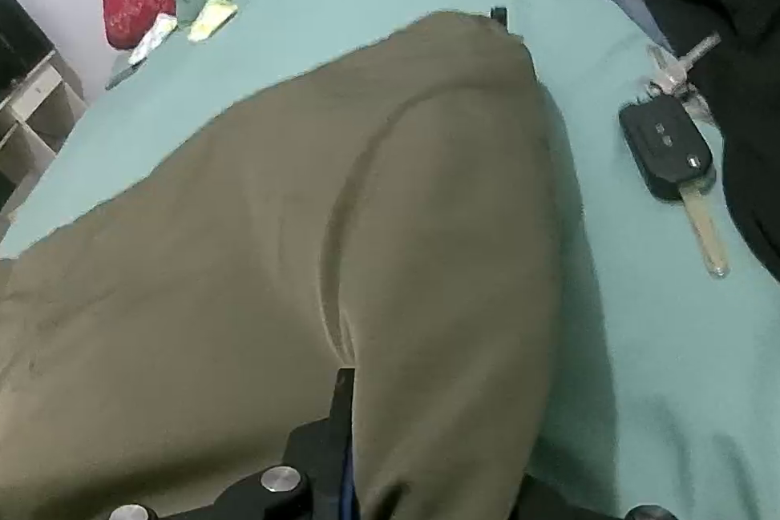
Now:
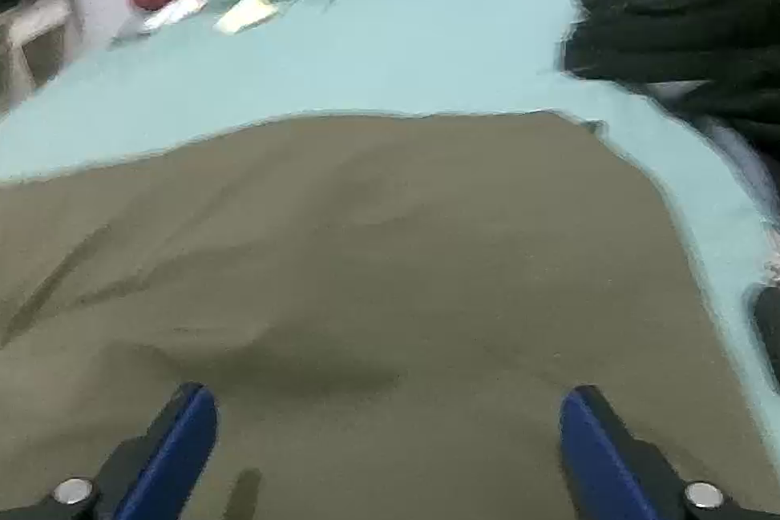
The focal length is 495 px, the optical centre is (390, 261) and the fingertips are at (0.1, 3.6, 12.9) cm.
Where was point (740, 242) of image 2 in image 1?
[622, 72]
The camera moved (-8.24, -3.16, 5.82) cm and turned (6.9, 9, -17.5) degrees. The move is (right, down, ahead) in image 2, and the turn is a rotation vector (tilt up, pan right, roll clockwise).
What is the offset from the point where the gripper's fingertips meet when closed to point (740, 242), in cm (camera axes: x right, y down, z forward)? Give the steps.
In image 1: (622, 72)
Lens distortion: too large to triangulate
Depth: about 24.1 cm
Right of the camera: about 20.9 cm
Down from the camera: about -1.1 cm
Offset = (right, down, depth) - fingertips = (20.9, -1.1, 24.1) - (0.1, 3.6, 12.9) = (20.8, -4.7, 11.2) cm
Is that point where the fingertips would close? no
